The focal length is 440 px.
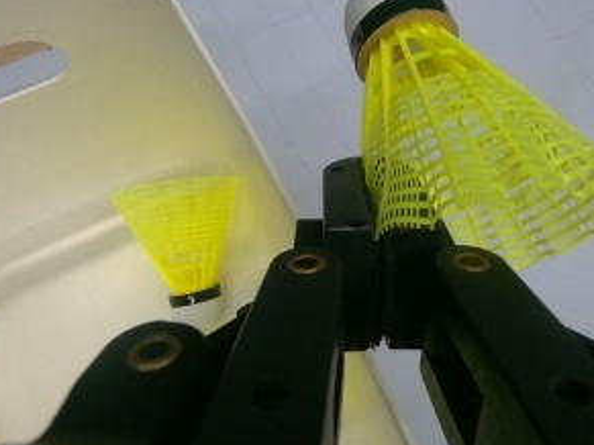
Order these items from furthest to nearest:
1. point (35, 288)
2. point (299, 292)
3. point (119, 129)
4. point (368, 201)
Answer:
point (35, 288) > point (119, 129) > point (368, 201) > point (299, 292)

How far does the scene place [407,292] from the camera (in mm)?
87

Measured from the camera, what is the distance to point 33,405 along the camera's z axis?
9.79 inches

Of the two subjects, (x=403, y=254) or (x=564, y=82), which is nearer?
(x=403, y=254)

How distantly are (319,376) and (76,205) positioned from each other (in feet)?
0.838

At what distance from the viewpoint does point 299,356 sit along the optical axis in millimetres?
59

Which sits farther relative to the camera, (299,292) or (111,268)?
(111,268)

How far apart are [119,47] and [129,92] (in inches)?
1.10

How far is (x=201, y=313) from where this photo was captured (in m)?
0.257

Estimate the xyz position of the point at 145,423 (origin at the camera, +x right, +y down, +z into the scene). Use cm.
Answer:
(-1.7, 2.3, 5.3)

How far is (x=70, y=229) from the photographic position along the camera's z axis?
271mm

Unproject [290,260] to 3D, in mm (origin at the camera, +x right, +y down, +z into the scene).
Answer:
(-1, 7, 82)

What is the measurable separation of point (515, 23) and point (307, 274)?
0.321 metres

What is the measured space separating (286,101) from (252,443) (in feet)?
0.884

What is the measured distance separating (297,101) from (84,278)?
0.551 ft

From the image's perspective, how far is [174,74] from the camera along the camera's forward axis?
215mm

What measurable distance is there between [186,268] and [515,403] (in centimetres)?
20.3

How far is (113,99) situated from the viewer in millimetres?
222

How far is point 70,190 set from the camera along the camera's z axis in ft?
0.877

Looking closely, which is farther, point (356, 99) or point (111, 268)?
point (356, 99)

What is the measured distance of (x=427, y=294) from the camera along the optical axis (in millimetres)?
83

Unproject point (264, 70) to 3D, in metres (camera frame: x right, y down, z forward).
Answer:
(-0.021, -0.103, 0.303)

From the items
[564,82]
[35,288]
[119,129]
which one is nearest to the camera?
[119,129]
